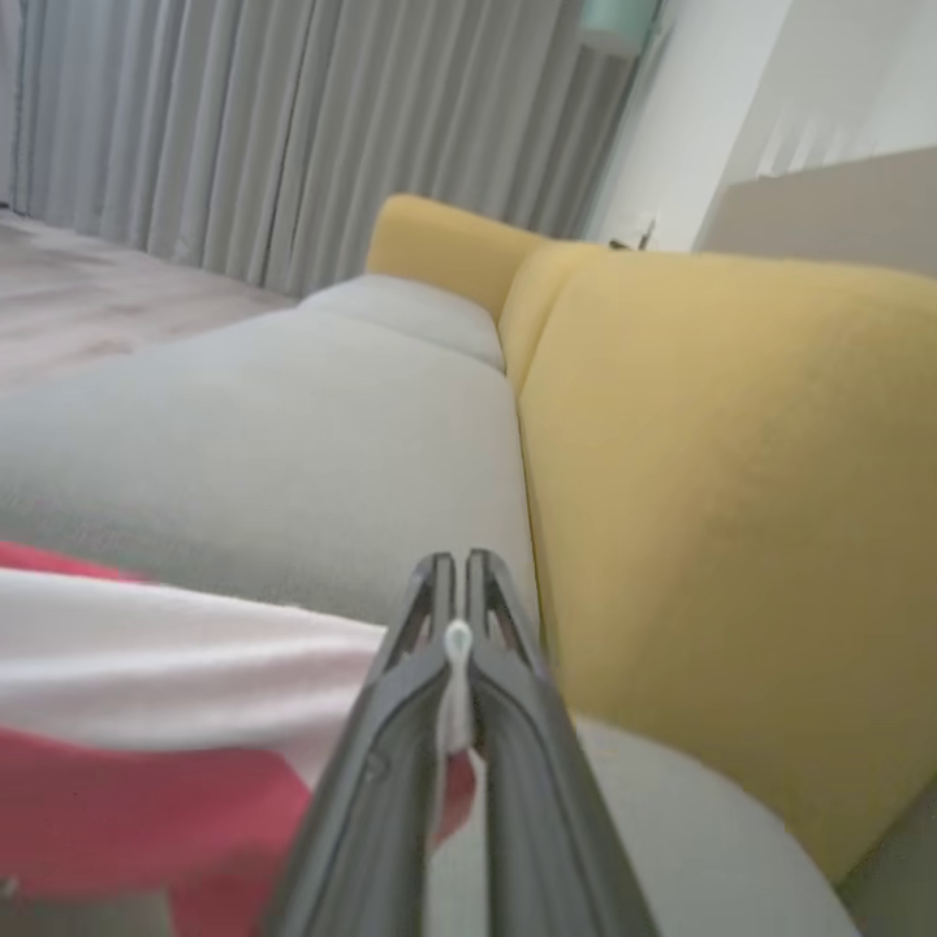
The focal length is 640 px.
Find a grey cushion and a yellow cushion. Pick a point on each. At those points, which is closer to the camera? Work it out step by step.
Grey cushion: at (280, 453), depth ~ 61.8 cm
Yellow cushion: at (830, 447), depth ~ 41.2 cm
Compare the depths: 41.2 < 61.8
Answer: yellow cushion
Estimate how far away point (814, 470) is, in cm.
41.8
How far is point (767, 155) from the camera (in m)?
1.42
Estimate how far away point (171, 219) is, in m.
3.29
